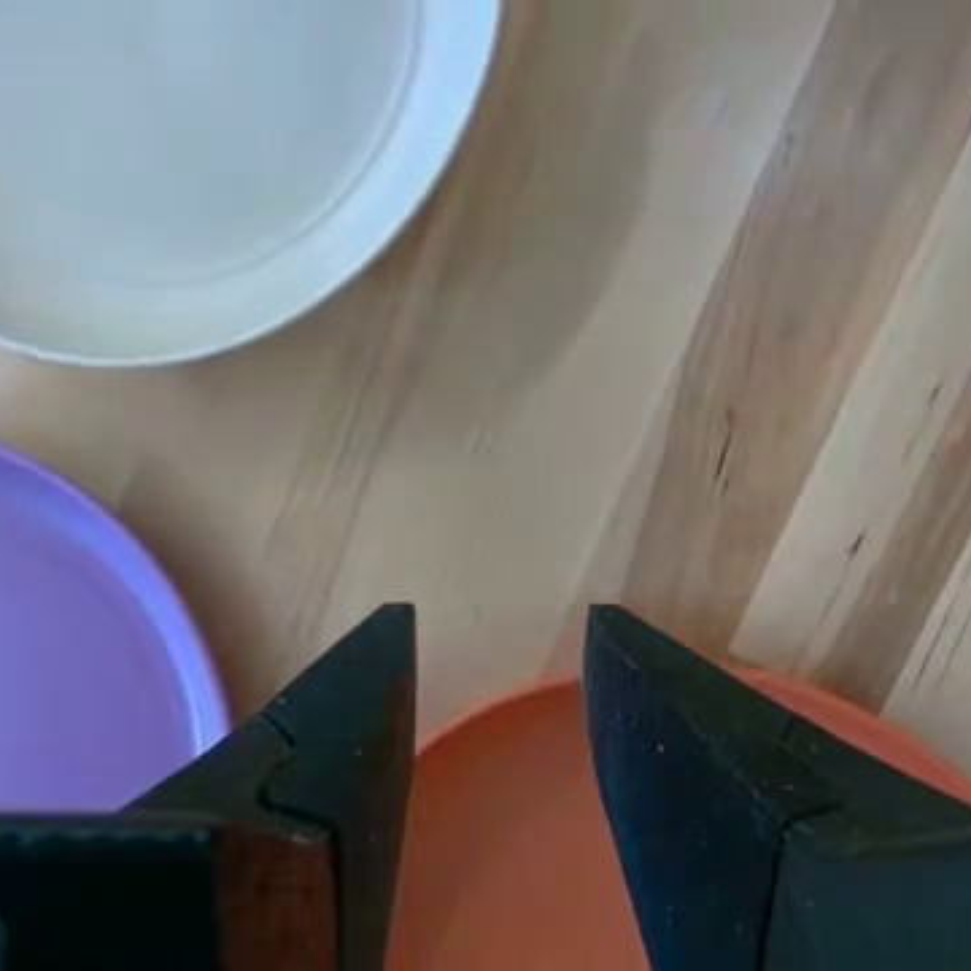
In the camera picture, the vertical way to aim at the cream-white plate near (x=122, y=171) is up.
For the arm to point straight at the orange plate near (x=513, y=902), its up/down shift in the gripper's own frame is six inches down.
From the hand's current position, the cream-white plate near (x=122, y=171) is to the left.
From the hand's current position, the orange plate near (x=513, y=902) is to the right.
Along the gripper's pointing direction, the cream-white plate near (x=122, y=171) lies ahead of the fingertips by seven inches.
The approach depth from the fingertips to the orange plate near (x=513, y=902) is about four inches.
